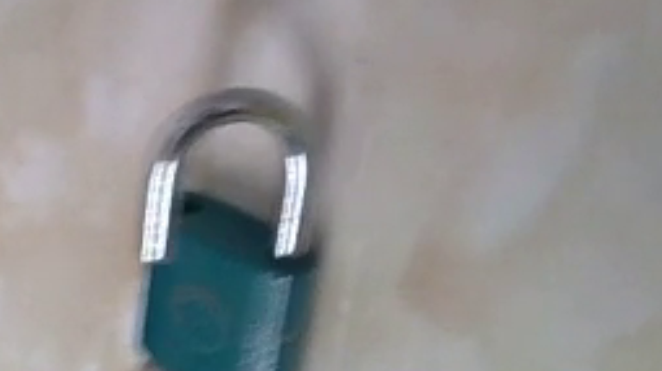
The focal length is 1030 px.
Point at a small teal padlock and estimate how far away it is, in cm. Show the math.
Position in the image: (227, 276)
Edge pixels: (140, 256), (317, 261)
Apparent span = √((317 - 140)² + (261 - 256)²) = 177 px
Physical span ≈ 2.5 cm
Distance from the camera = focal length · physical span / apparent span = 1030 · 2.5 / 177 = 14.5 cm
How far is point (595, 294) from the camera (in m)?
0.113
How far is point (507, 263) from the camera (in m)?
0.119
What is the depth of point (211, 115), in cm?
13.9
